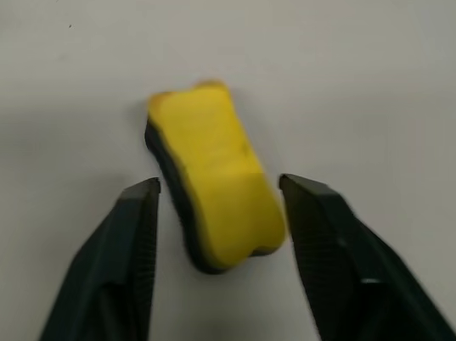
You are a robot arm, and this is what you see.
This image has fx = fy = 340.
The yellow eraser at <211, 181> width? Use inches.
1.3
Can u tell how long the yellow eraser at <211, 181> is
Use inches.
2.5
